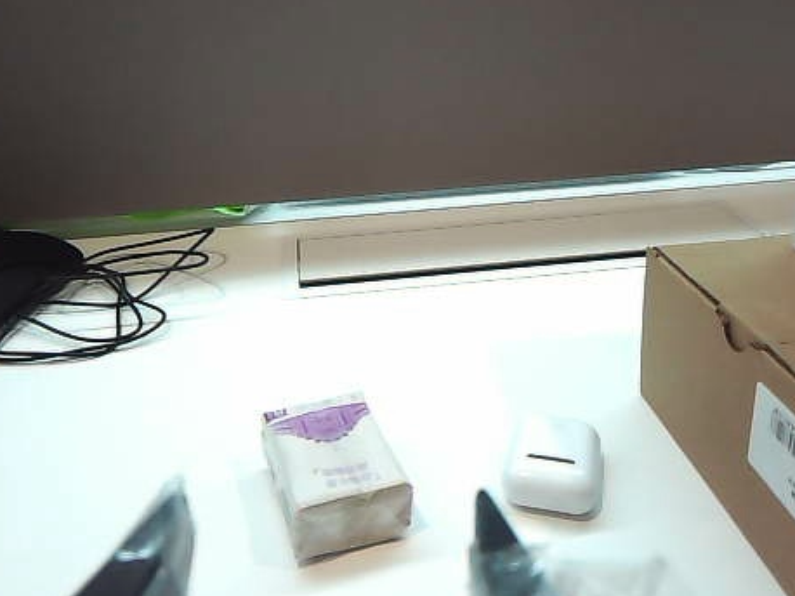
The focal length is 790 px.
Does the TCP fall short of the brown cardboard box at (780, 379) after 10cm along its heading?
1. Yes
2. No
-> 1.
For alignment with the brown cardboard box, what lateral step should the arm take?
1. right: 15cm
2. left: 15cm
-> 1.
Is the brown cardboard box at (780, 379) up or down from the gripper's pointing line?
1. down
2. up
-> 1.
